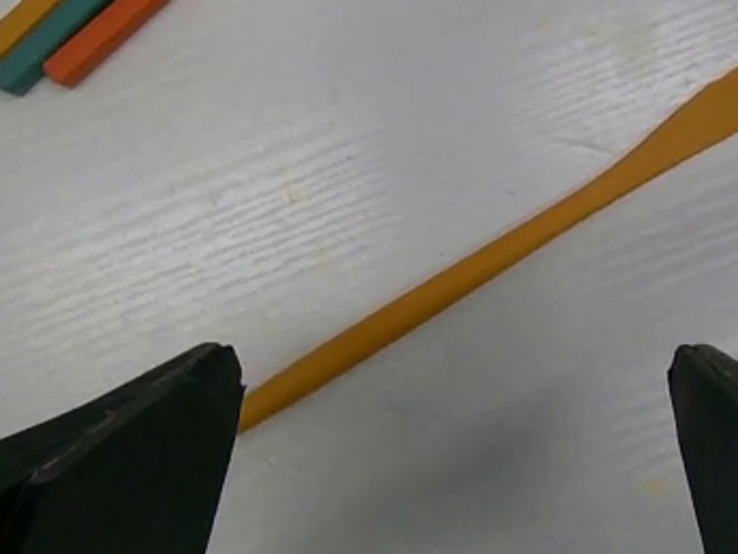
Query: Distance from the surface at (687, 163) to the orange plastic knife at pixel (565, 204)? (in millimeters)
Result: 31
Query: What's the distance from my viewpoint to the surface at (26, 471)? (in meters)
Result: 0.094
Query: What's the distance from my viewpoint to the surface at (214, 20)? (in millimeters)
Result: 199
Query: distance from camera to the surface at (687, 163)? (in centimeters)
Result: 19.3
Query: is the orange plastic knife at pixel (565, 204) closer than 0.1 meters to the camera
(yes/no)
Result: no
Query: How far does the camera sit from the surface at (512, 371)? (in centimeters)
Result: 19.7
